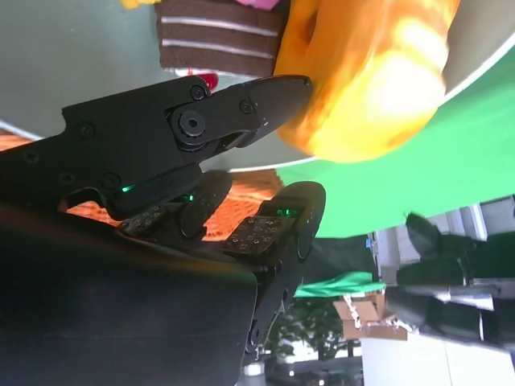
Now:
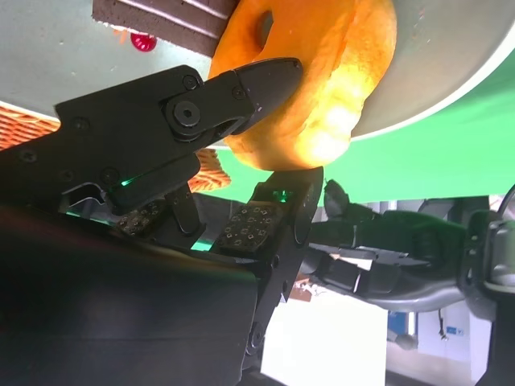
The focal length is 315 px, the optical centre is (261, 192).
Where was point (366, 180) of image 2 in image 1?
[442, 186]
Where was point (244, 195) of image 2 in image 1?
hidden
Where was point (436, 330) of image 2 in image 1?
out of view
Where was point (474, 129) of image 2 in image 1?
out of view
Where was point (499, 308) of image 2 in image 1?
out of view
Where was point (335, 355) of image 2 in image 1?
out of view
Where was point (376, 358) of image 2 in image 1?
out of view
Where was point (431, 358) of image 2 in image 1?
out of view
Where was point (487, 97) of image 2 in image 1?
out of view
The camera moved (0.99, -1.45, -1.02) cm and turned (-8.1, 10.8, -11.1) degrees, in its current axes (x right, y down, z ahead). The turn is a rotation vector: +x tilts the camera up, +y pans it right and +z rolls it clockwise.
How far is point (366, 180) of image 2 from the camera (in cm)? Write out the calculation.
Match in image 1: (442, 186)
Lens distortion: small
Without the rotation = (442, 186) rotated by (8.1, -10.8, 11.1) degrees = (373, 171)
Parallax in y = 171 - 180 = -9 px, too small to triangulate
Estimated depth ≈ 53.2 cm
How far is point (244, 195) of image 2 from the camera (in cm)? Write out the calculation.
Match in image 1: hidden, so can't triangulate
Estimated depth ≈ 71.9 cm
